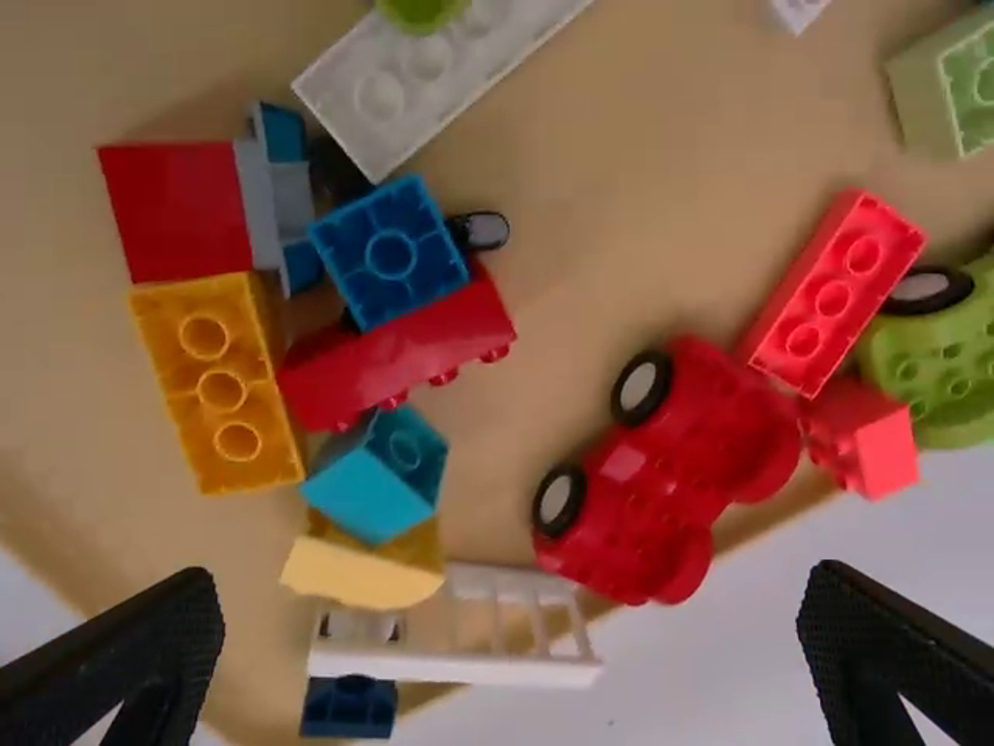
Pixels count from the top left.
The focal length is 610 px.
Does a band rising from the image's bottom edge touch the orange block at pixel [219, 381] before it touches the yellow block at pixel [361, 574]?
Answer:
no
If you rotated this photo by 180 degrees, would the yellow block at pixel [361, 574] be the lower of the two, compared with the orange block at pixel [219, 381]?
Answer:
no
